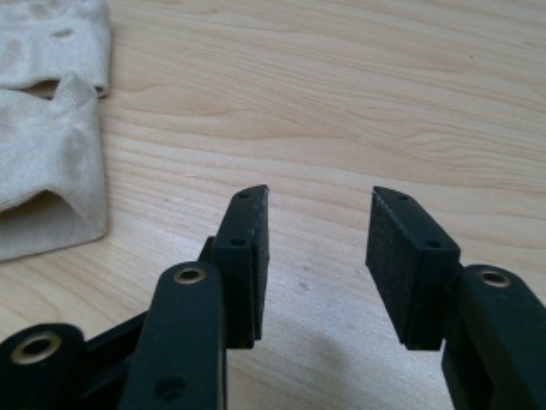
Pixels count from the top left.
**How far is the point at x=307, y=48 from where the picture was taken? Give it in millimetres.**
Somewhere near 247 millimetres.

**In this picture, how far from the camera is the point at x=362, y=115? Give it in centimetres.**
Looks like 20.5 centimetres.

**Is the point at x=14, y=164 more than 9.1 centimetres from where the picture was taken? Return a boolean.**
true

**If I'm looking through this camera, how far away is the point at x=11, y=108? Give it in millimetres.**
Estimated at 166 millimetres.

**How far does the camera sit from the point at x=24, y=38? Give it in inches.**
8.1 inches or so.

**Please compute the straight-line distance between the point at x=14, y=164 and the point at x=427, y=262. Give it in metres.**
Close to 0.144 metres.

